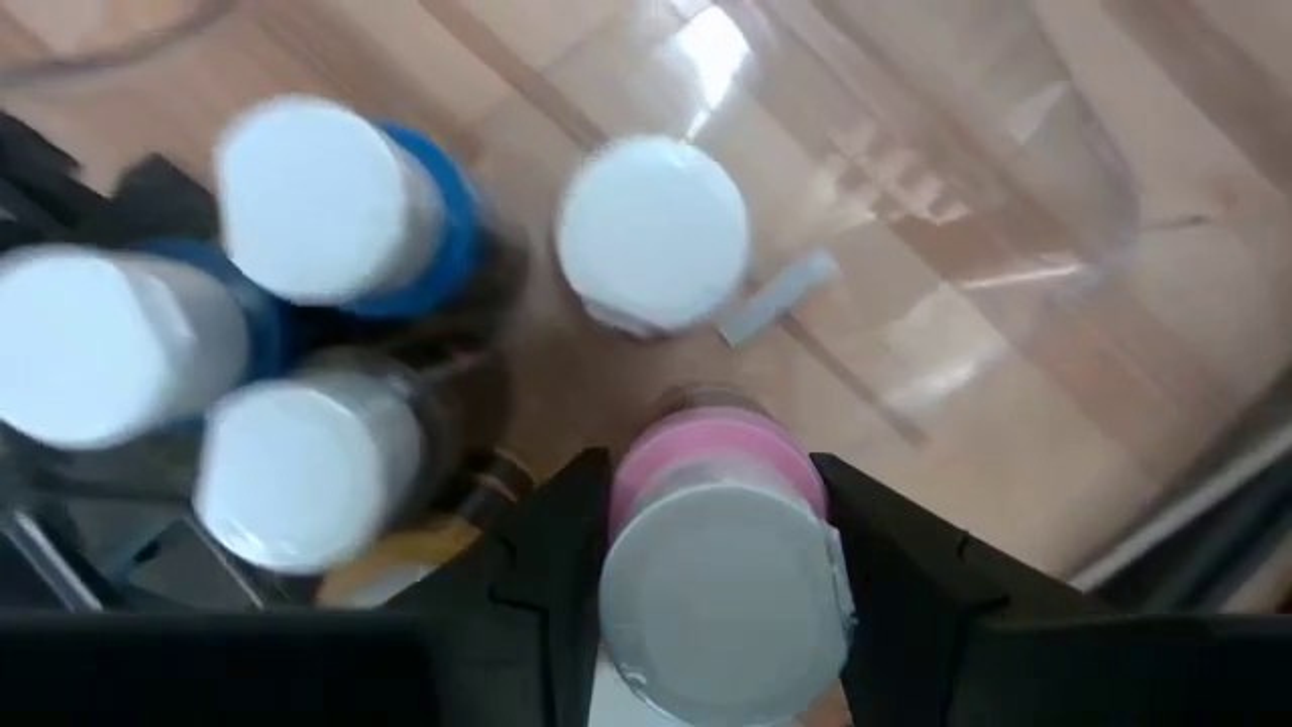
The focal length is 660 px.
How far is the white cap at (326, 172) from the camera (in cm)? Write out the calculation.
True span ≈ 2.7 cm
Endpoints: (318, 99), (341, 301)
Apparent span = √((341 - 318)² + (301 - 99)²) = 203 px
Depth = focal length × true span / apparent span = 660 × 2.7 / 203 = 8.8 cm
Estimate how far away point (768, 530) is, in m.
0.07
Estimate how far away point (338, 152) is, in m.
0.09
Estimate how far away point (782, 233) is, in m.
0.19
